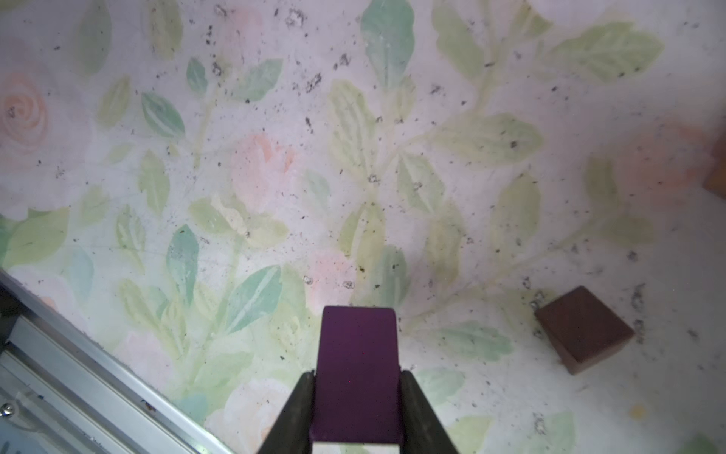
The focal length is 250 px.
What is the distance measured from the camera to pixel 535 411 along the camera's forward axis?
0.15 meters

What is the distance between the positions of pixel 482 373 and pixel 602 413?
69mm

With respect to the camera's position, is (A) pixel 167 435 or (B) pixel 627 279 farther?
(A) pixel 167 435

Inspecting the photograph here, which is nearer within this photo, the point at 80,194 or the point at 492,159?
the point at 492,159

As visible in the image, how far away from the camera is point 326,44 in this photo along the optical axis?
0.488 feet

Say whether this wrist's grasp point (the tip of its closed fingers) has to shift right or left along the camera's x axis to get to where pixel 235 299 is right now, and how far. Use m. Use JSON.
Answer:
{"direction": "left", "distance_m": 0.077}

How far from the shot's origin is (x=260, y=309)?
0.16 metres

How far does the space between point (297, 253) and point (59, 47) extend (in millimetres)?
202

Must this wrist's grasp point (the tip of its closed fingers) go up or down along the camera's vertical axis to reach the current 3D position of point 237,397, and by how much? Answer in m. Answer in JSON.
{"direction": "down", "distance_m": 0.047}

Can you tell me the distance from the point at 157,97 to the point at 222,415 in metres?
0.20

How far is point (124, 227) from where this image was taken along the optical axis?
170 mm

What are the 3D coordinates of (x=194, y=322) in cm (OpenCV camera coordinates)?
(-10.7, 5.1, 16.8)

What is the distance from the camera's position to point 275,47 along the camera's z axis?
0.499ft

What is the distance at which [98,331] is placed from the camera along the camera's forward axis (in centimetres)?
17.7

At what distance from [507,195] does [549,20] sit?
0.09 m

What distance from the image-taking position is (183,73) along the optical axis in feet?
0.52

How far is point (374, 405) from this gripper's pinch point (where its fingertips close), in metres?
0.01

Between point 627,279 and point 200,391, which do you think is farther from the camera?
point 200,391

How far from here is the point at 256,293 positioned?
163 millimetres

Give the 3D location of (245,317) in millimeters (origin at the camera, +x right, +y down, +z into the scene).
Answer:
(-72, 47, 164)

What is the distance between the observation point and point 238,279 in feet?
0.54

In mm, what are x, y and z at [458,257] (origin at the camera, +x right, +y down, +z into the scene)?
(59, 10, 148)

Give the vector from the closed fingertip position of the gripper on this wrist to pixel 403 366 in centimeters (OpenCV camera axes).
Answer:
(3.0, 2.2, 6.1)

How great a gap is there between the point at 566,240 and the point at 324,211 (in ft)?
0.45

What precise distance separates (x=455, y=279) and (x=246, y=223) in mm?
132
